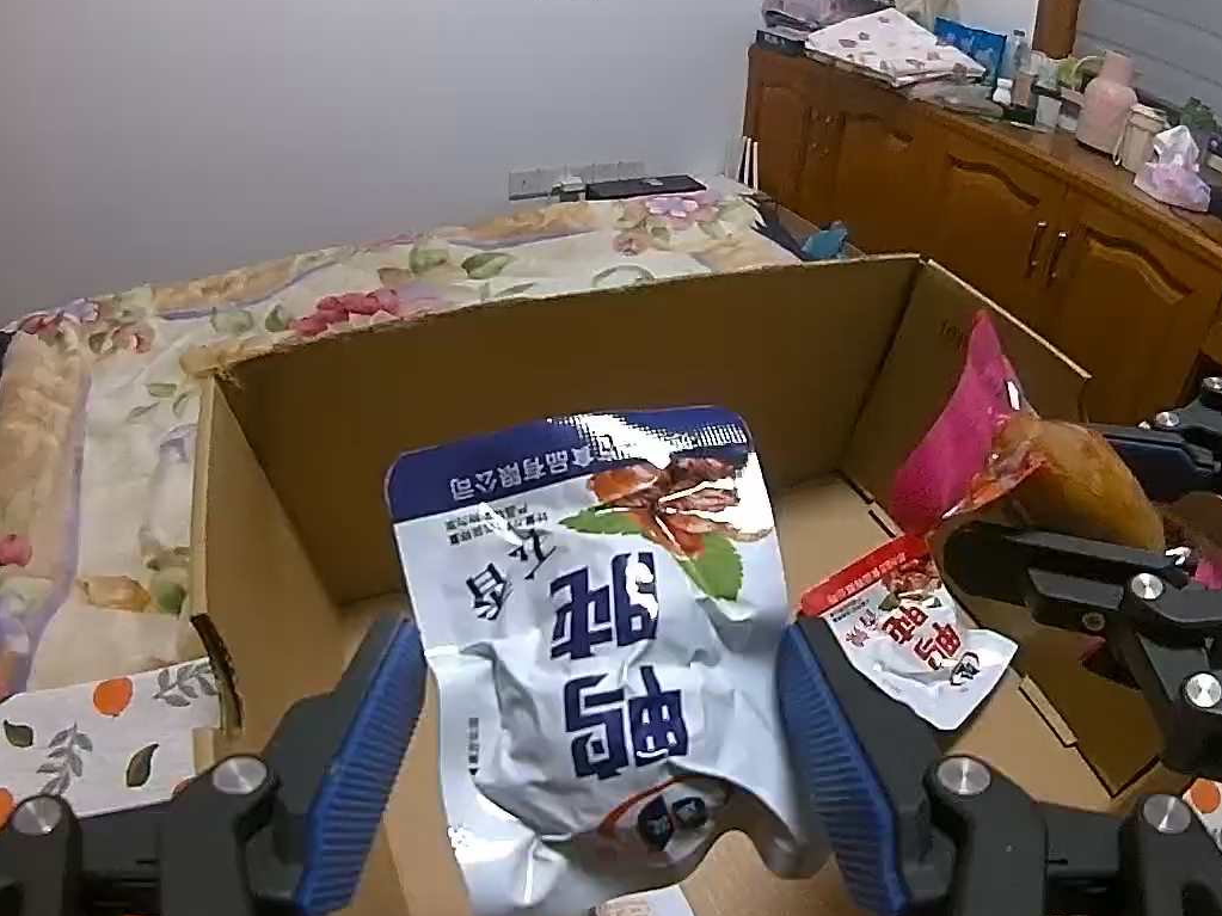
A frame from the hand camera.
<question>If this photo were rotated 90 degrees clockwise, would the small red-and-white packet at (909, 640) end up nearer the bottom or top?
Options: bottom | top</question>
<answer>bottom</answer>
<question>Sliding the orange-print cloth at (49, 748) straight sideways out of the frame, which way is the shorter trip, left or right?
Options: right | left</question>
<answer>left</answer>
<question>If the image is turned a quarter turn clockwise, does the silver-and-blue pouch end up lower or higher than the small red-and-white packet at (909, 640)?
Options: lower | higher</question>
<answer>higher</answer>
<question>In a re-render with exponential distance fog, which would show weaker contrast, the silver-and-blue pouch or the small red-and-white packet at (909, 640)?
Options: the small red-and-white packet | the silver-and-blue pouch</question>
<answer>the small red-and-white packet</answer>
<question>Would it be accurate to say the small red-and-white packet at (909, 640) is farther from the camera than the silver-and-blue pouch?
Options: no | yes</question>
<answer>yes</answer>
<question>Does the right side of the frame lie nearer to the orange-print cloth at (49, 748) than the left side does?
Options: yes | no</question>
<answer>no</answer>
